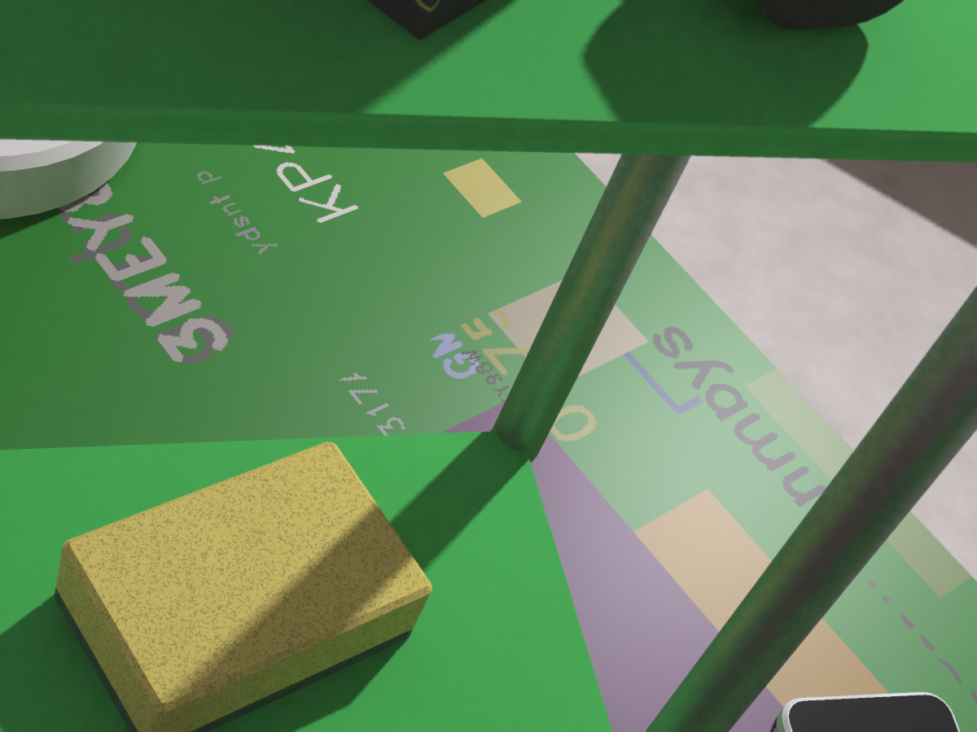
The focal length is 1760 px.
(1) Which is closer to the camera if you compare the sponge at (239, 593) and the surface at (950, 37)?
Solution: The surface at (950, 37).
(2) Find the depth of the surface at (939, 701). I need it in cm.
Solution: About 66.1 centimeters.
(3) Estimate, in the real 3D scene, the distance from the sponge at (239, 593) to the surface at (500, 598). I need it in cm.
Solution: About 10.9 centimeters.
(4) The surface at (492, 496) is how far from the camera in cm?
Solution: About 66.2 centimeters.
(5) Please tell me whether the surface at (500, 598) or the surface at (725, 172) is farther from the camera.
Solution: The surface at (725, 172).
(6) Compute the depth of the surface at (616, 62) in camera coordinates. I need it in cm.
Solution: About 32.9 centimeters.
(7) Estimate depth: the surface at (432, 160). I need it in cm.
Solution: About 77.9 centimeters.
